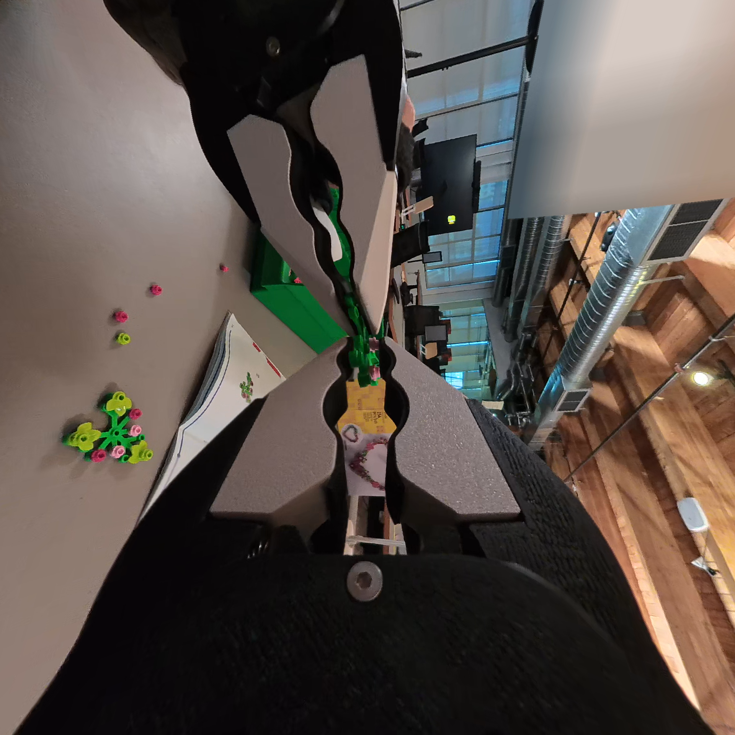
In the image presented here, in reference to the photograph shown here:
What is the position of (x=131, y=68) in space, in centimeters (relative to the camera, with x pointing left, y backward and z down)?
(17.3, -22.6, -21.8)

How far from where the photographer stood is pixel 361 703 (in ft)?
0.13

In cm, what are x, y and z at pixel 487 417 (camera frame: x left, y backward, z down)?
(-3.5, -8.9, 1.4)

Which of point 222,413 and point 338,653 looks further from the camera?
point 222,413

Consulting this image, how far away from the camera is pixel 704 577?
3131 millimetres

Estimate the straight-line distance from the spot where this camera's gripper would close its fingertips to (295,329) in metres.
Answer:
0.30

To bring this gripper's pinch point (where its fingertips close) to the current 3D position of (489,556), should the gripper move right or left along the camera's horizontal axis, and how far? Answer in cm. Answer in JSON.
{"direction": "right", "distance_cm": 2.3}

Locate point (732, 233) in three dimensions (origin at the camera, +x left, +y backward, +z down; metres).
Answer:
(-3.034, -2.563, -1.115)

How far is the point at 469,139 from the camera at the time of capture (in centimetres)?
480.8

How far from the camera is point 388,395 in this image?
106 mm

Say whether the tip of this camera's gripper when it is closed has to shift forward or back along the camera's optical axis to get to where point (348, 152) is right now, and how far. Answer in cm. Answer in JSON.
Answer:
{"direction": "back", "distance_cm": 3.6}

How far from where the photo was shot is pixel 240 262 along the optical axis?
1.115 feet

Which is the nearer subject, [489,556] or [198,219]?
[489,556]

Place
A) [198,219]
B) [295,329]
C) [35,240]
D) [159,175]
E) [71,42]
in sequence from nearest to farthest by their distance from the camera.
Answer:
1. [35,240]
2. [71,42]
3. [159,175]
4. [198,219]
5. [295,329]

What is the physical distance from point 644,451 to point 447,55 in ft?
20.77

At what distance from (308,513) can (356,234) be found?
0.334 feet

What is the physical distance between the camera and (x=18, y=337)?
15.5cm

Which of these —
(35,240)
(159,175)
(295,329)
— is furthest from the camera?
(295,329)

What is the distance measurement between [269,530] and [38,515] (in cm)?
18.1

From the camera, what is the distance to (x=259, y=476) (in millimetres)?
72

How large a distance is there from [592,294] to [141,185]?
3.92m

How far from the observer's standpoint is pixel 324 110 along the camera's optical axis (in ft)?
0.38

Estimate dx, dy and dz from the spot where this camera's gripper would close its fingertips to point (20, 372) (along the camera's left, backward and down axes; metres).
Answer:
(0.174, -0.001, 0.016)

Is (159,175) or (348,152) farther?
(159,175)

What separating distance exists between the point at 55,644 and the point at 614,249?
3.73m

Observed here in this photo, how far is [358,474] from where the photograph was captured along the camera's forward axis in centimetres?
62.3

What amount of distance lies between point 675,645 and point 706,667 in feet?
0.74
